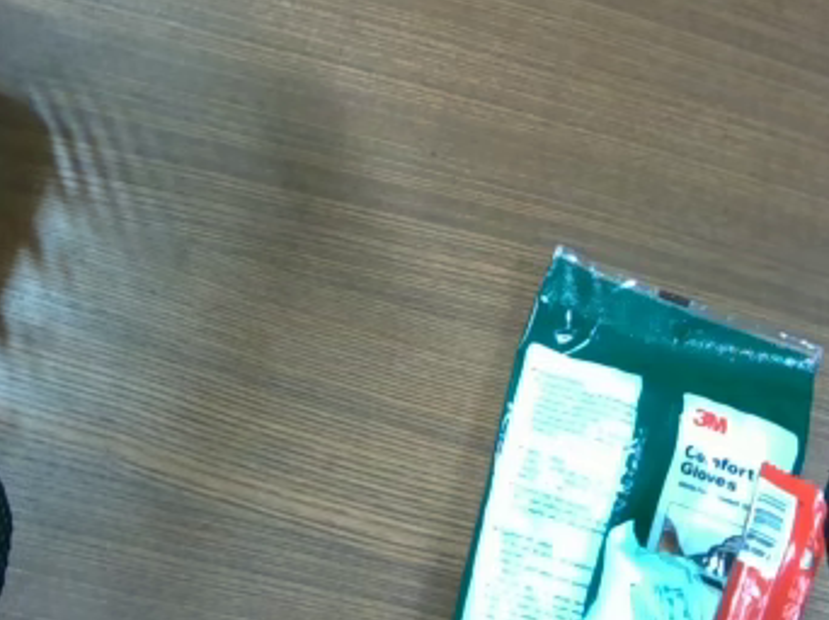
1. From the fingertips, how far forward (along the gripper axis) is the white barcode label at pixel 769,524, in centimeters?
About 17.3 cm.
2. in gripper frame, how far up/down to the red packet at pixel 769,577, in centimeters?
20.7 cm down.
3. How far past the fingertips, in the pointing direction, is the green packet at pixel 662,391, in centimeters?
About 20.5 cm.
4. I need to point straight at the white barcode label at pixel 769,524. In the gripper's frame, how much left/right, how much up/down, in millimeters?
151 mm right; 192 mm down.
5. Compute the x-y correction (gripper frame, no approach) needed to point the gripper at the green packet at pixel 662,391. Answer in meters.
0.107 m right; 0.147 m down.
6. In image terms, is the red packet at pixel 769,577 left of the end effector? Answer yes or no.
No.
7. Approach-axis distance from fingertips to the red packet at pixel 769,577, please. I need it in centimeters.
About 15.8 cm.
